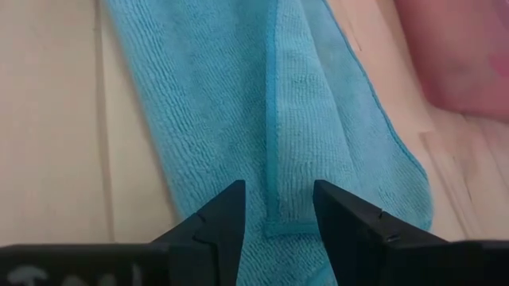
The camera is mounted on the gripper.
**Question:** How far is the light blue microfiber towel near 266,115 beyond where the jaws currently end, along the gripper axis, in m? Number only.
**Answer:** 0.034

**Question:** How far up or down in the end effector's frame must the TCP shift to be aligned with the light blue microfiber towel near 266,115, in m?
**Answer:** 0.023 up

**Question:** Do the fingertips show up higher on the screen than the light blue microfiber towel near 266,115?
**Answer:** no

